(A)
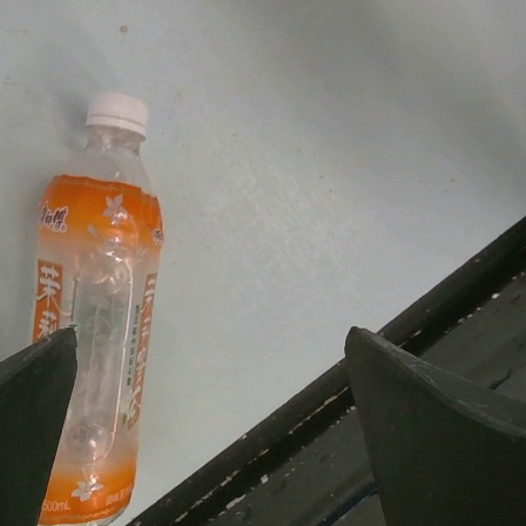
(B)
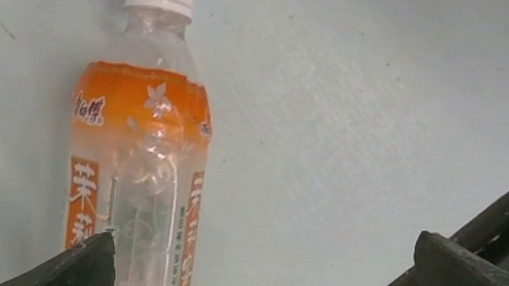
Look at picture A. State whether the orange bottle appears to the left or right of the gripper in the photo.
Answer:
left
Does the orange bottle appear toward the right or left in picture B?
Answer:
left
